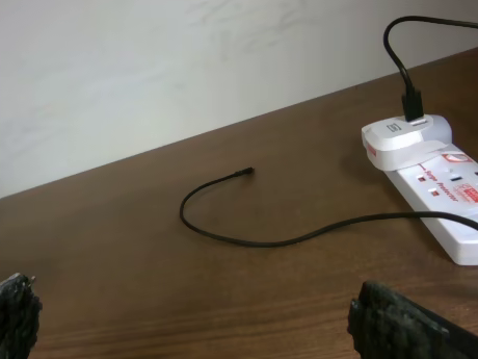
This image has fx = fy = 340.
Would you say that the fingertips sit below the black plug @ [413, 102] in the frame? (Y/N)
Y.
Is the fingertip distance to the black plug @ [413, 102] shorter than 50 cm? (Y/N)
Y.
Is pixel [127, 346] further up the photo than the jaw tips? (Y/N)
N.
